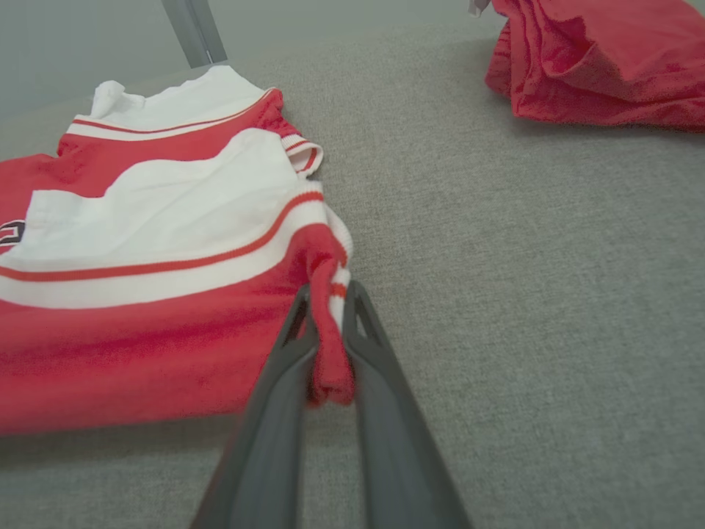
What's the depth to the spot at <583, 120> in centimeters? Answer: 19.4
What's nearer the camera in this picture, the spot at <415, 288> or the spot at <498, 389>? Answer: spot at <498, 389>
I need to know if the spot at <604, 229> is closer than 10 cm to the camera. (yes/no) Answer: no
